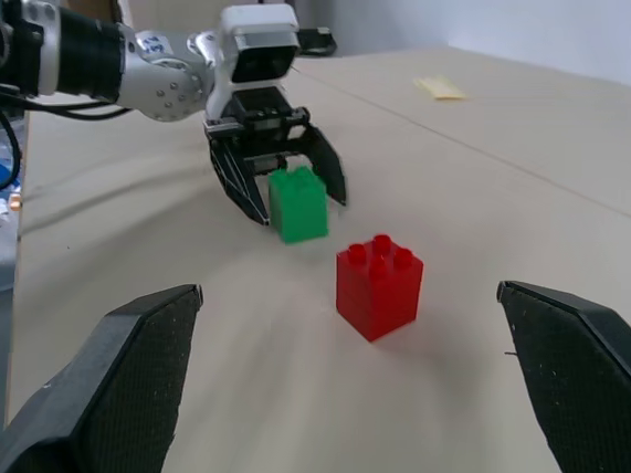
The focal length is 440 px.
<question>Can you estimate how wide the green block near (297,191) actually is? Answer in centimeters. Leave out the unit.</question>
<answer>3.8</answer>
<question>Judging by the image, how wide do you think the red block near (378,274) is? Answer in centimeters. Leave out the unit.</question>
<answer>4.1</answer>
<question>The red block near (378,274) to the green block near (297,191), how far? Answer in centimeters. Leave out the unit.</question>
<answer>9.7</answer>
